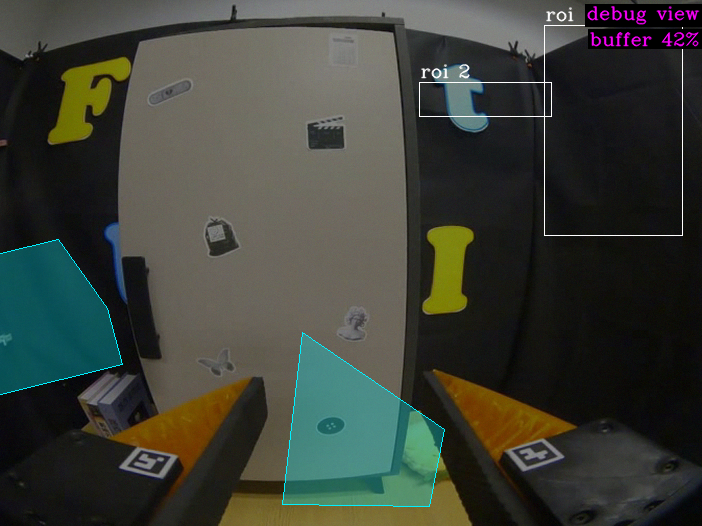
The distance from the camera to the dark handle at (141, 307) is 31.7 cm.
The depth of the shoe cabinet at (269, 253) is 33.8 cm.
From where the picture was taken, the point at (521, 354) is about 109.7 cm away.
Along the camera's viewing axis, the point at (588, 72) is 70.2 cm out.
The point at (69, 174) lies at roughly 66.6 cm from the camera.
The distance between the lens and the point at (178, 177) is 30.7 cm.
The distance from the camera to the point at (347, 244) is 35.2 cm.
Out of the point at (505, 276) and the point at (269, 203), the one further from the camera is the point at (505, 276).
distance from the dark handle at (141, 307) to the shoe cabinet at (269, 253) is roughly 16.0 cm
